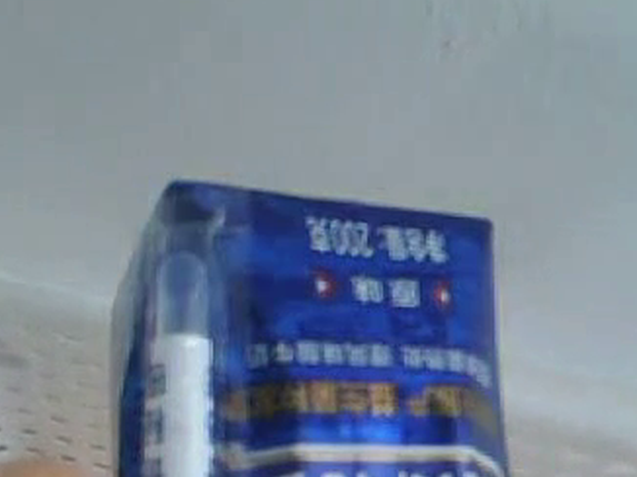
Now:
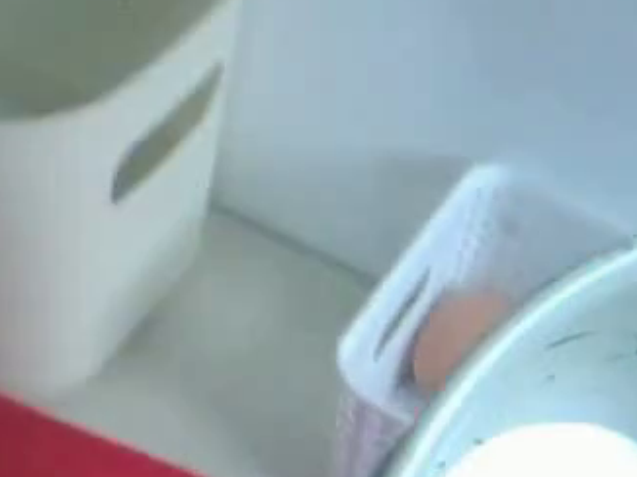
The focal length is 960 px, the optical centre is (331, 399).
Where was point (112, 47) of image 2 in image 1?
out of view
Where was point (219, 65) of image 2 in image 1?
out of view
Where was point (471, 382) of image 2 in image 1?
moved
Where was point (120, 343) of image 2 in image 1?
out of view
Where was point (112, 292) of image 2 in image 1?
out of view
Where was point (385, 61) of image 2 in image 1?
out of view
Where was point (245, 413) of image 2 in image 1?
out of view
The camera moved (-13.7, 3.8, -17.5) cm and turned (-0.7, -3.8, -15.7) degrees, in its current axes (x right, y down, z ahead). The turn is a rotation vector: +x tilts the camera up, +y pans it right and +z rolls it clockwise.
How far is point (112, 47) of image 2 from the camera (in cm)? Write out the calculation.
Match in image 1: out of view, so can't triangulate
Estimated depth ≈ 44.2 cm
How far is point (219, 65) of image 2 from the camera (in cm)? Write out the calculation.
Match in image 1: out of view, so can't triangulate
Estimated depth ≈ 37.4 cm
